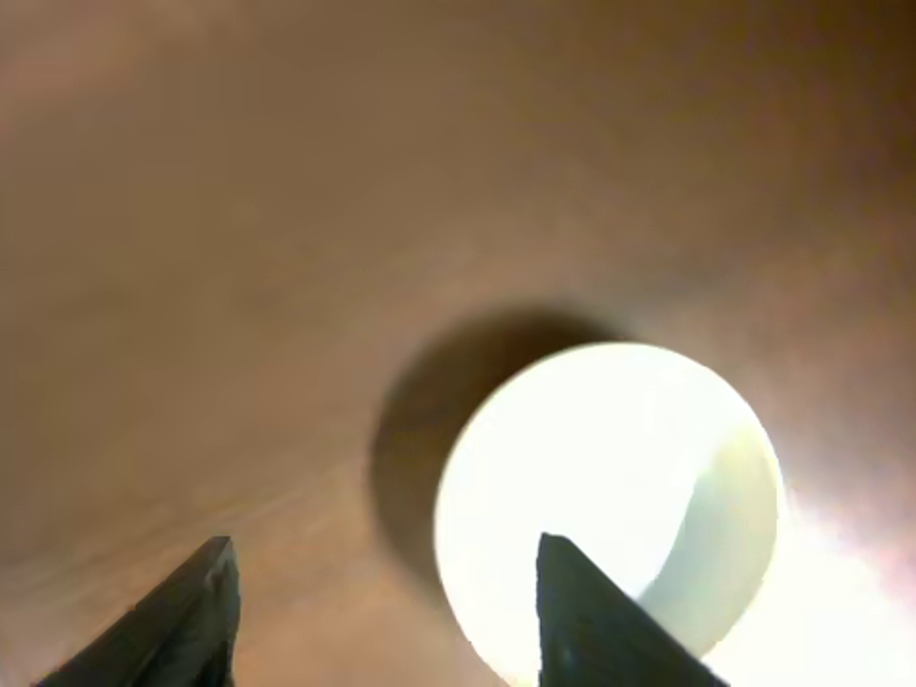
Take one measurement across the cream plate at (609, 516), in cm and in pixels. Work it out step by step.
Real size ≈ 19.9 cm
Edges: (433, 537), (779, 478)
Apparent size = sqrt((779 - 433)^2 + (537 - 478)^2) = 351 px
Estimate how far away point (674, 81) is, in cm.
38.9
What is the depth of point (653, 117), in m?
0.388
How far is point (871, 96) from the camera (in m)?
0.399
